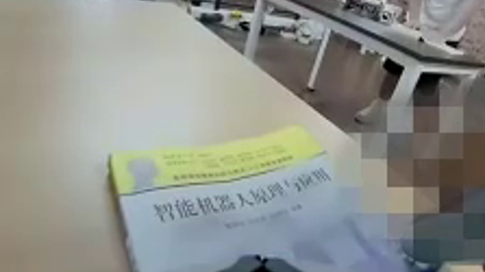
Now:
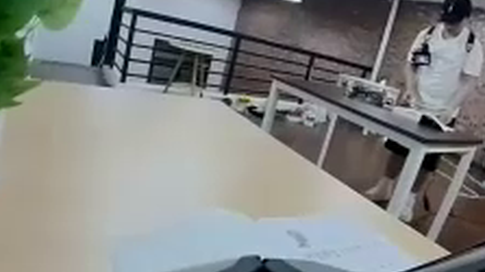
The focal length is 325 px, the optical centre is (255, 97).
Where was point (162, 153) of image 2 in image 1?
[54, 61]
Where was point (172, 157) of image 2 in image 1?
[66, 65]
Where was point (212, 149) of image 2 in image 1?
[130, 54]
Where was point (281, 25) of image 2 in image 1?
out of view
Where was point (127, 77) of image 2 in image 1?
out of view
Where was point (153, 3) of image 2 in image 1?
out of view
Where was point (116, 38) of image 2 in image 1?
out of view
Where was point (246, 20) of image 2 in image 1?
out of view
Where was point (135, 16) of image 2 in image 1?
out of view
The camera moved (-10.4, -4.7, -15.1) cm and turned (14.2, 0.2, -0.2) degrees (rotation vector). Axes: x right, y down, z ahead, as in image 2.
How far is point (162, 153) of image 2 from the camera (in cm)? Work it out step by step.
Same point in image 1: (54, 61)
Lens distortion: too large to triangulate
Depth ≈ 53.6 cm
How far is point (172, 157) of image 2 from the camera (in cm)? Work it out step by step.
Same point in image 1: (66, 65)
Lens distortion: too large to triangulate
Depth ≈ 53.1 cm
